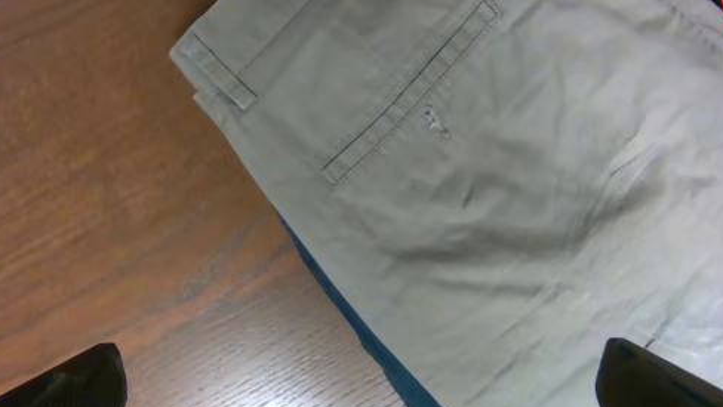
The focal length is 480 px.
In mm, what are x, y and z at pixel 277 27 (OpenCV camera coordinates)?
(-46, -96, 262)

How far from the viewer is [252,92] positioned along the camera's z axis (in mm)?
262

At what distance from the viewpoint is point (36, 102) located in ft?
0.897

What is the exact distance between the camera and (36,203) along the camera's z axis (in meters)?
0.276

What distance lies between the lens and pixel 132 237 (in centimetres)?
28.5

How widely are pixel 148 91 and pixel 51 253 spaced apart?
0.367 feet

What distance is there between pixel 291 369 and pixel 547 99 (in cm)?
22.6

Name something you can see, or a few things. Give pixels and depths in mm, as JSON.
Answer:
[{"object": "dark blue garment", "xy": [391, 370], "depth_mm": 300}, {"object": "beige woven shorts", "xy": [525, 163], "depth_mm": 284}]

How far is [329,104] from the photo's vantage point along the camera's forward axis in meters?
0.269

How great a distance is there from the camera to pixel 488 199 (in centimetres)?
28.4

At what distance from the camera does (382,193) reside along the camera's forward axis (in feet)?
0.907

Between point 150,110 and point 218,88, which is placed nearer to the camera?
point 218,88

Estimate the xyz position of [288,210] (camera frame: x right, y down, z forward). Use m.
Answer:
(-0.041, 0.004, 0.270)

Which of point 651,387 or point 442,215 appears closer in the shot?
point 651,387

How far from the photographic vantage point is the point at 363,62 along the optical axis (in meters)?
0.269

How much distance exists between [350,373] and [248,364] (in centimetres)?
6.5

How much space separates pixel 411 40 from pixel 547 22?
78 mm

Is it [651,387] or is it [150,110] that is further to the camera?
[150,110]
